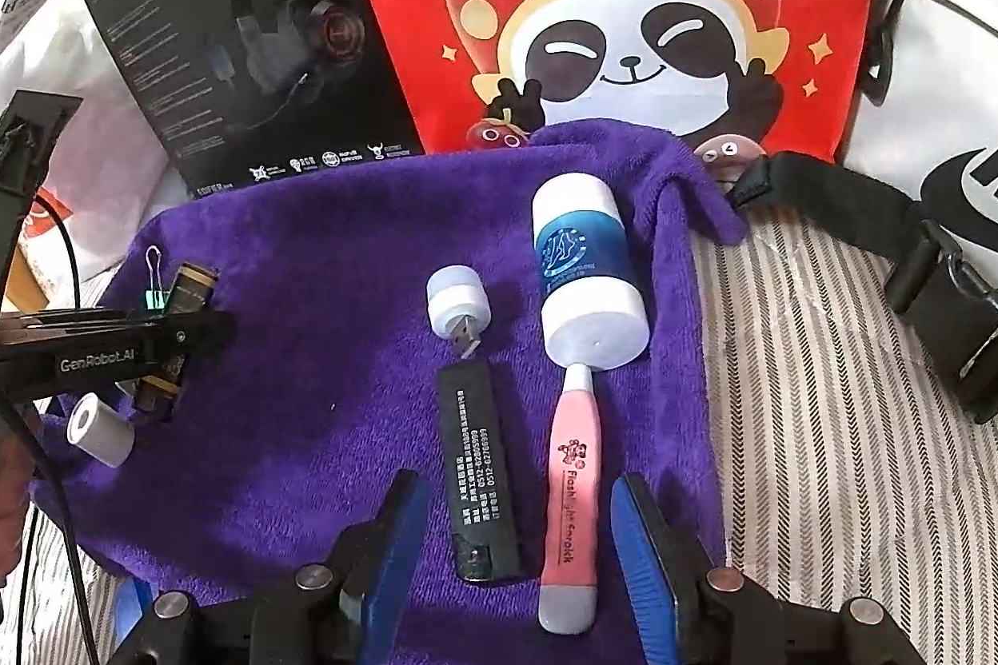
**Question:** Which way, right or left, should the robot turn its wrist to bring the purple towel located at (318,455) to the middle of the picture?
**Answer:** left

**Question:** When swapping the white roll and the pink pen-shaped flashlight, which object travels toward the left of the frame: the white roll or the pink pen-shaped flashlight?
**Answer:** the pink pen-shaped flashlight

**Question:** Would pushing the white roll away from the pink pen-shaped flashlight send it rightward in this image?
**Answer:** no

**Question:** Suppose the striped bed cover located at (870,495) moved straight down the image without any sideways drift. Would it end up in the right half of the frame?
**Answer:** yes

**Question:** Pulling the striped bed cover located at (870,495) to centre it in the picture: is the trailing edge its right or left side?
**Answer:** right

